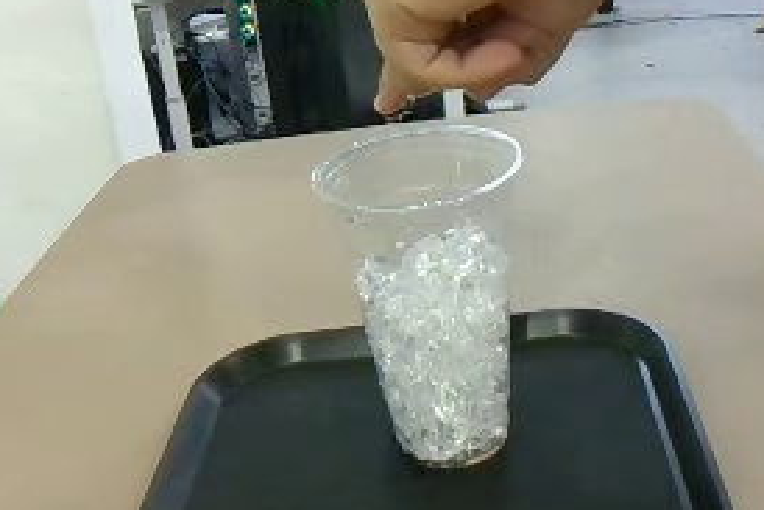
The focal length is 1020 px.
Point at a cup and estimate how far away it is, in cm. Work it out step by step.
Pixel: (419, 196)
Edge pixels: (416, 129), (416, 461)
Size in pixels = 461 − 129 = 332 px
Physical size ≈ 15.1 cm
Depth = focal length × physical size / size in pixels = 1020 × 15.1 / 332 = 46.4 cm
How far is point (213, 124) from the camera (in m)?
3.849
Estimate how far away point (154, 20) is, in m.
3.203
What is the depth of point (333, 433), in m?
0.495
